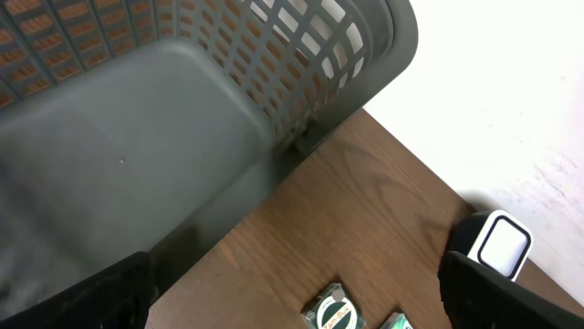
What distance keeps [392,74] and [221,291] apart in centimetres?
32.2

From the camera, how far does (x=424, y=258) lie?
0.486 m

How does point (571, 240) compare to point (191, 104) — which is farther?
point (571, 240)

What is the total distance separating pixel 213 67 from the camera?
0.419m

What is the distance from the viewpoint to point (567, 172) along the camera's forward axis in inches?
16.16

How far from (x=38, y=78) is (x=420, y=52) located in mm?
466

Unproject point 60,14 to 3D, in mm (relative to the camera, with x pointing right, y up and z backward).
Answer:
(-212, 137, -266)

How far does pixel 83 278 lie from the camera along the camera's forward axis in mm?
304

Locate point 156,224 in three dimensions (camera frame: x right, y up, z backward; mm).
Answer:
(-160, -69, -343)

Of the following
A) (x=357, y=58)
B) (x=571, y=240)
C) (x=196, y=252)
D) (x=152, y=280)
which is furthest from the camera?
(x=571, y=240)

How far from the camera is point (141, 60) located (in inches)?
15.24

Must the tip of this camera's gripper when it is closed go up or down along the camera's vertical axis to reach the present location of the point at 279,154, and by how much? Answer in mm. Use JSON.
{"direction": "up", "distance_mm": 39}

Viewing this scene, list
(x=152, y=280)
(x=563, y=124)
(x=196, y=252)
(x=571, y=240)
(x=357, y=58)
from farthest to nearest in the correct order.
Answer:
(x=571, y=240)
(x=563, y=124)
(x=357, y=58)
(x=196, y=252)
(x=152, y=280)

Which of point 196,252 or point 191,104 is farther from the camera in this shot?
point 191,104

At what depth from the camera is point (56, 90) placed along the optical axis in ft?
1.072

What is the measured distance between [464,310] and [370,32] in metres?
0.215

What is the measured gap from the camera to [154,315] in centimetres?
34.1

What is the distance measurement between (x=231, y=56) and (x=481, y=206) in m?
0.512

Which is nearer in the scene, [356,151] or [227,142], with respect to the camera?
[227,142]

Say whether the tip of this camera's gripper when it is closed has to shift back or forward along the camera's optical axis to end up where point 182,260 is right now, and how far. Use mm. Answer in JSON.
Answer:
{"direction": "forward", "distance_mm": 33}

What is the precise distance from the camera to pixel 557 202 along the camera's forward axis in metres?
0.451

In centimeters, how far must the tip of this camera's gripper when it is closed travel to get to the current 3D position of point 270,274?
32.5

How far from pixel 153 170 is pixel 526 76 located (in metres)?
0.469

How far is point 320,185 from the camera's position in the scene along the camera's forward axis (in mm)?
469

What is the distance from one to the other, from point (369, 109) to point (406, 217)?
206mm

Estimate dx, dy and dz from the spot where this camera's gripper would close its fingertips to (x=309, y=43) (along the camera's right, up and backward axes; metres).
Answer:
(0.017, 0.157, -0.204)

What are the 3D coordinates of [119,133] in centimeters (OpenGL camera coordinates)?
(-20.8, 3.7, -35.2)
